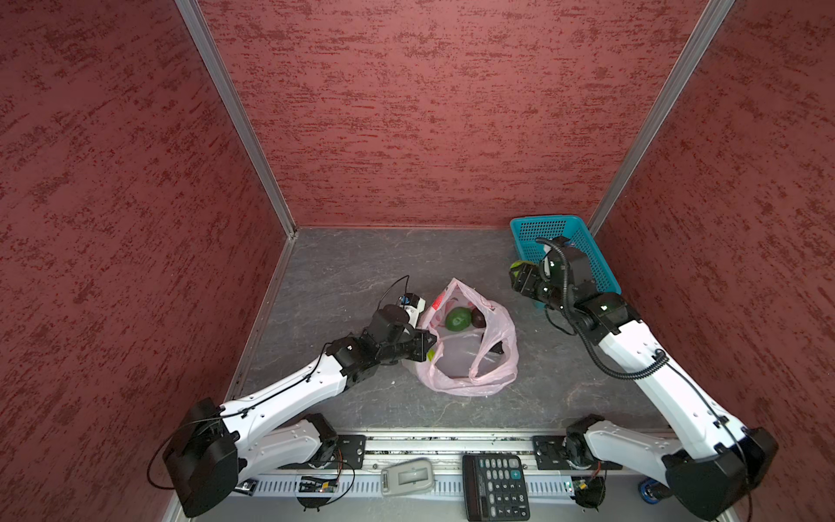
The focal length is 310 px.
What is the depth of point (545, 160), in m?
1.040
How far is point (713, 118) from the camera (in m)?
0.752
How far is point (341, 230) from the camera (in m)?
1.238
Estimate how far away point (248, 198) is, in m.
0.986
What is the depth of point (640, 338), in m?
0.482
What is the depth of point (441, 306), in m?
0.766
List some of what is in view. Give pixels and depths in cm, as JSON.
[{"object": "dark green avocado", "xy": [458, 319], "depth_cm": 92.7}, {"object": "aluminium front rail", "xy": [445, 451], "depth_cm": 76.8}]
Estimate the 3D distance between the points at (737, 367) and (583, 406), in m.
0.336
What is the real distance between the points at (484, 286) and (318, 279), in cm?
56.9
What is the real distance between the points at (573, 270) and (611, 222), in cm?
79.1
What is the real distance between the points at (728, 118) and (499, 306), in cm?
67.1
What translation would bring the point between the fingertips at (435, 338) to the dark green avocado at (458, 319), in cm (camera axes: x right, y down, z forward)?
7.1, -2.0, 14.3
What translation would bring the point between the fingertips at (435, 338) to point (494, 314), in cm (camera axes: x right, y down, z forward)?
14.9, -5.7, 0.6
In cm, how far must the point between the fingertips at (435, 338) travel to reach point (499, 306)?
18.1
